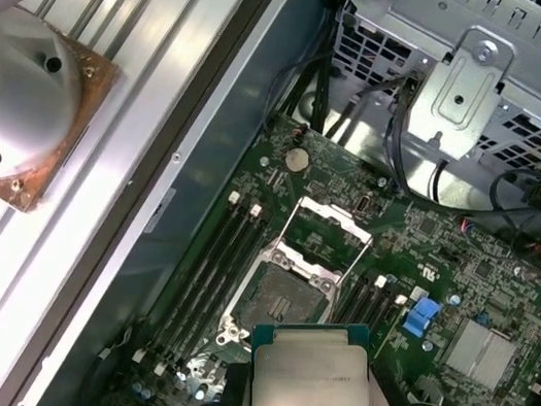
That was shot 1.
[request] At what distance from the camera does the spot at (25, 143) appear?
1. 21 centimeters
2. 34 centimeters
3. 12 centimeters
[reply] 2. 34 centimeters
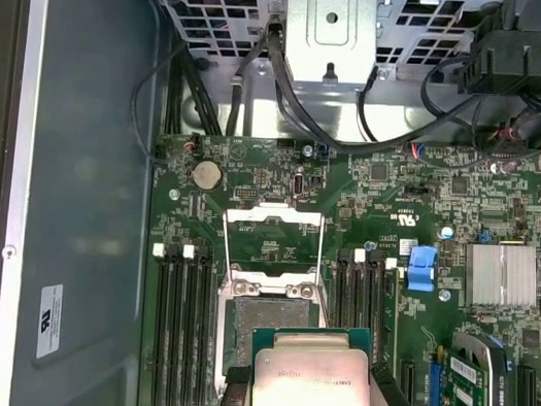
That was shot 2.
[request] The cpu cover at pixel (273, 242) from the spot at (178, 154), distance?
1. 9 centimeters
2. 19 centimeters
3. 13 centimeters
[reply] 1. 9 centimeters
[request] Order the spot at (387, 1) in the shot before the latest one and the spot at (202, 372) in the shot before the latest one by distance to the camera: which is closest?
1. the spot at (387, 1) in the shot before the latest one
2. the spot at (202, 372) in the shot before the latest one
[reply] 1. the spot at (387, 1) in the shot before the latest one
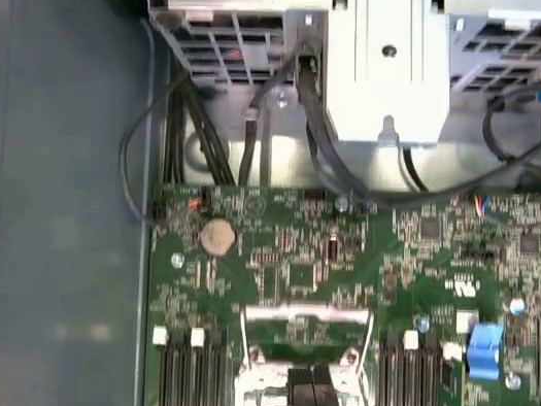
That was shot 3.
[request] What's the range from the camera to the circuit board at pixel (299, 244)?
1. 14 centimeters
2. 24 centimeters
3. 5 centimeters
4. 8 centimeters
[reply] 2. 24 centimeters
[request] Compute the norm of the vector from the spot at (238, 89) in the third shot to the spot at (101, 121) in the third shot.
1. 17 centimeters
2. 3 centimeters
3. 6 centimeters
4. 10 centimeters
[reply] 4. 10 centimeters
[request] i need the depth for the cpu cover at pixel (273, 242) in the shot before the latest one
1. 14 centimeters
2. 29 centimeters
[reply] 2. 29 centimeters
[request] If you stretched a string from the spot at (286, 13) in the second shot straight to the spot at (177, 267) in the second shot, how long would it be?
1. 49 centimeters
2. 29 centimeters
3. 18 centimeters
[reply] 3. 18 centimeters
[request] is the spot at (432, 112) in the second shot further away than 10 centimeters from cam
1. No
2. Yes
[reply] 2. Yes
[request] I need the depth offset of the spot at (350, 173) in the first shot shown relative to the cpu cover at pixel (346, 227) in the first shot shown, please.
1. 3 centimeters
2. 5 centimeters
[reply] 2. 5 centimeters
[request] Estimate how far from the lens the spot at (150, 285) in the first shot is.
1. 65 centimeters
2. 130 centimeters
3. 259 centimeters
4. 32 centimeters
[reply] 4. 32 centimeters
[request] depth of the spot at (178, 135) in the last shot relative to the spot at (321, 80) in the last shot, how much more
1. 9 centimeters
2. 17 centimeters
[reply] 1. 9 centimeters
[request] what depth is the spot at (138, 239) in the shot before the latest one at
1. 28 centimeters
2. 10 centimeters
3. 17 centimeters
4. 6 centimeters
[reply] 1. 28 centimeters
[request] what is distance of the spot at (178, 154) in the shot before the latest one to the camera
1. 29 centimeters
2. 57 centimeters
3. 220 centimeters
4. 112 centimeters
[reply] 1. 29 centimeters
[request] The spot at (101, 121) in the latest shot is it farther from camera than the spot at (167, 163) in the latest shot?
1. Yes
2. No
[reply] 2. No
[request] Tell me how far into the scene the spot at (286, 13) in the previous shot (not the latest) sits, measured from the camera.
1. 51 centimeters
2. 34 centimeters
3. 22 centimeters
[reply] 3. 22 centimeters
